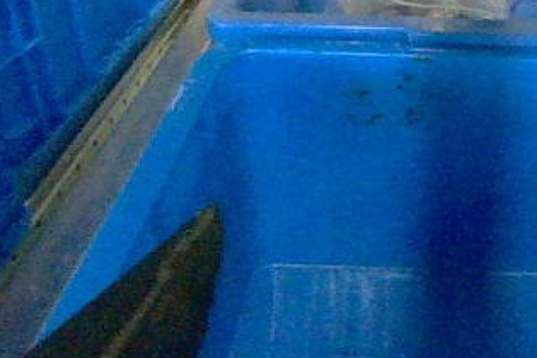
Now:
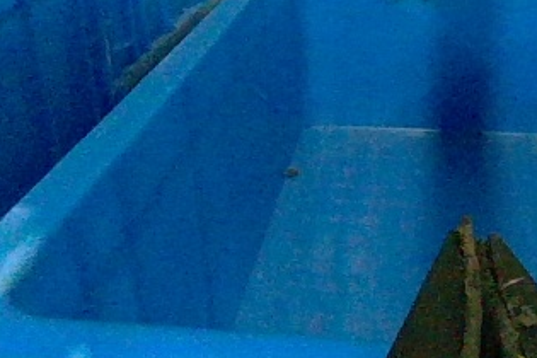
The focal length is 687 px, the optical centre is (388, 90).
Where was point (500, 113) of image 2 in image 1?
[509, 251]
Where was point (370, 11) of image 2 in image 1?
[336, 133]
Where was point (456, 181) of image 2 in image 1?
out of view
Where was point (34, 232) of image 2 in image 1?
out of view
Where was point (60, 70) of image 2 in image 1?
out of view
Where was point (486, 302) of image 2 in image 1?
on the gripper
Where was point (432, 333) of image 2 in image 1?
on the gripper
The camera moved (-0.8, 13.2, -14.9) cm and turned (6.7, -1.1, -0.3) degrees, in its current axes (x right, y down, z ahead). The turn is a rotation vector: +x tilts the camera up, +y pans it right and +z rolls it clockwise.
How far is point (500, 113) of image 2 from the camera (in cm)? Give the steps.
Same point in image 1: (509, 251)
Lens distortion: small
Corrected for the turn = (509, 251) rotated by (-6.7, 1.1, 0.3) degrees = (526, 340)
Parallax in y = 340 - 113 = 227 px
Pixels from centre = 340 - 90 = 250 px
Depth = (focal length · move down - pixels from centre · move ahead) / parallax = (687 · 13.2 - 250 · (-14.9)) / 227 = (9068.4 - (-3725)) / 227 = 12793.4 / 227 = 56.4 cm
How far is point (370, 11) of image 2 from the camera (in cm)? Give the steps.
Same point in image 1: (336, 133)
Lens distortion: small
Corrected for the turn = (336, 133) rotated by (-6.7, 1.1, 0.3) degrees = (348, 214)
Parallax in y = 214 - 11 = 203 px
Pixels from centre = 214 - 90 = 124 px
Depth = (focal length · move down - pixels from centre · move ahead) / parallax = (687 · 13.2 - 124 · (-14.9)) / 203 = (9068.4 - (-1847.6)) / 203 = 10916 / 203 = 53.8 cm
